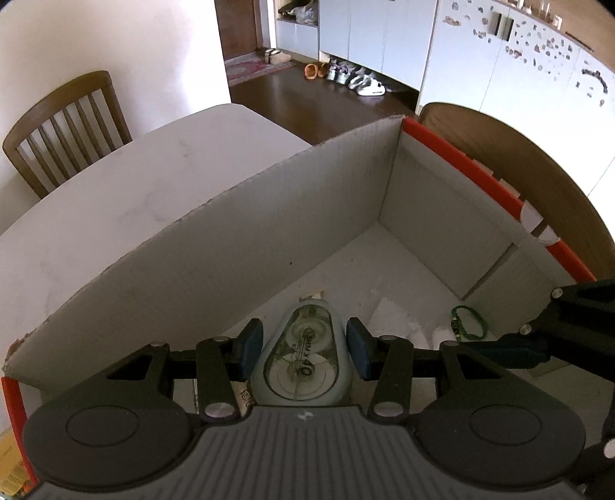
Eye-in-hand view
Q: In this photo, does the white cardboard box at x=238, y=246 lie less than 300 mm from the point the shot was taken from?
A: yes
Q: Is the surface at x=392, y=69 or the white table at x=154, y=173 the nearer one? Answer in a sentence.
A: When the surface at x=392, y=69 and the white table at x=154, y=173 are compared by distance to the camera, the closer is the white table at x=154, y=173.
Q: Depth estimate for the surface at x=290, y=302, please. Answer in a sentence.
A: From the viewpoint of this photo, the surface at x=290, y=302 is 210 mm away.
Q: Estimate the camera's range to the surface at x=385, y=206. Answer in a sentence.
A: The range from the camera to the surface at x=385, y=206 is 225 mm.
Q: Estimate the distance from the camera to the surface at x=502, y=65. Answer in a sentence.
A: The distance between the lens and the surface at x=502, y=65 is 979 mm.
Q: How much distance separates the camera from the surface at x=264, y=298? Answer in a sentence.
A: The range from the camera to the surface at x=264, y=298 is 206 mm.
